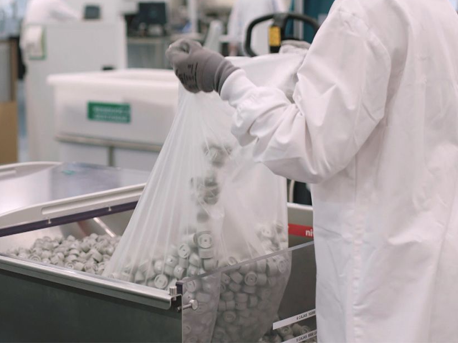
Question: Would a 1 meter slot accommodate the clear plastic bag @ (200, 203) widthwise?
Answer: yes

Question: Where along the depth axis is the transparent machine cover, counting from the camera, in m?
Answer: around 3.89 meters

